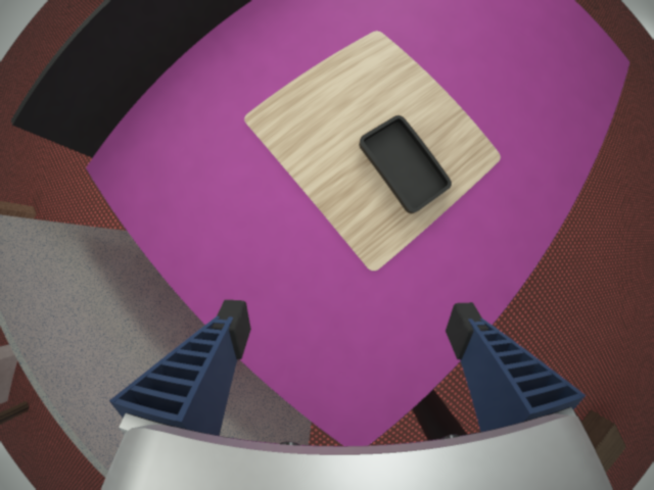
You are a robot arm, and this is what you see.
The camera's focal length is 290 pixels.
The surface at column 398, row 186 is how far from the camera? 15.4 in
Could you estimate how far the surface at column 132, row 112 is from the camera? 16.1 in
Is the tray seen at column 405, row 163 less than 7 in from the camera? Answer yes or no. No
